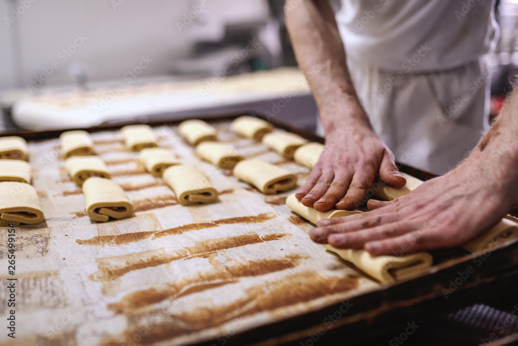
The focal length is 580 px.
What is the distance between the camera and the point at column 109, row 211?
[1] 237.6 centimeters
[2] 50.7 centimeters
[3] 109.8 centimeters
3
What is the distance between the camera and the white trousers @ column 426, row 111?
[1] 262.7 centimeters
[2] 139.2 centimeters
2
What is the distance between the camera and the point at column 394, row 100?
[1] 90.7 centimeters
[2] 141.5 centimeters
2
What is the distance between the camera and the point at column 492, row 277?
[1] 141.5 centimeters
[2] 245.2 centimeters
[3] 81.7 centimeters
3
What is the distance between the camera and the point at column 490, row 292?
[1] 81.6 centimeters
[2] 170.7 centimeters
1
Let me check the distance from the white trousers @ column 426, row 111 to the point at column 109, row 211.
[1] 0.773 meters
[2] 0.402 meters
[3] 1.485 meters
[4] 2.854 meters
1
